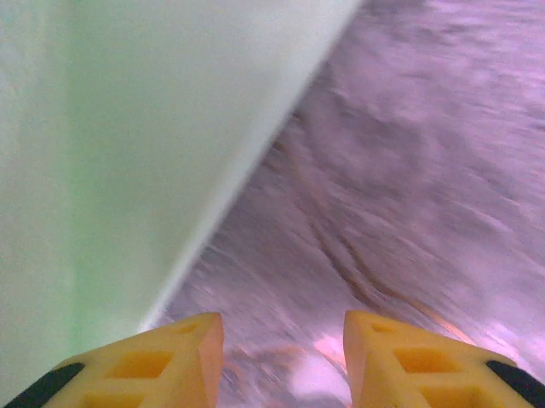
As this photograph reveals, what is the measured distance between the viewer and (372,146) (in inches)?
3.63

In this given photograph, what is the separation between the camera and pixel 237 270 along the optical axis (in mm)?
112

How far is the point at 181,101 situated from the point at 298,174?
0.043 metres

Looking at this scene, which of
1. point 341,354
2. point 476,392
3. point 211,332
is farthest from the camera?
point 341,354

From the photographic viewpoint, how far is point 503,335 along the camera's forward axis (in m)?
0.093

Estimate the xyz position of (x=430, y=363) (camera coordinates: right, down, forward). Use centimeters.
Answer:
(3.2, 3.3, 6.9)

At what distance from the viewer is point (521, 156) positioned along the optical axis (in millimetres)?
83

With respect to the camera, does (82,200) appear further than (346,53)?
Yes

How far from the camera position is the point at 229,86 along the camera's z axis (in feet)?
0.323

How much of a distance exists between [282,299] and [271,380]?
32 mm

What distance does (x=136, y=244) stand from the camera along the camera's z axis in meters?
0.119

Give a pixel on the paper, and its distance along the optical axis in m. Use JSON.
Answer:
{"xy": [110, 153], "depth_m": 0.113}

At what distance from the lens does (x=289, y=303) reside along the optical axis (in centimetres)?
10.9

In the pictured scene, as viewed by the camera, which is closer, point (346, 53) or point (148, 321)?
point (346, 53)

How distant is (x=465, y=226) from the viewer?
0.090 meters

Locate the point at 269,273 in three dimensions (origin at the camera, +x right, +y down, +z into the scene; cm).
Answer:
(-0.2, 2.2, 10.9)

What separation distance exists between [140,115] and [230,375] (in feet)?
0.316
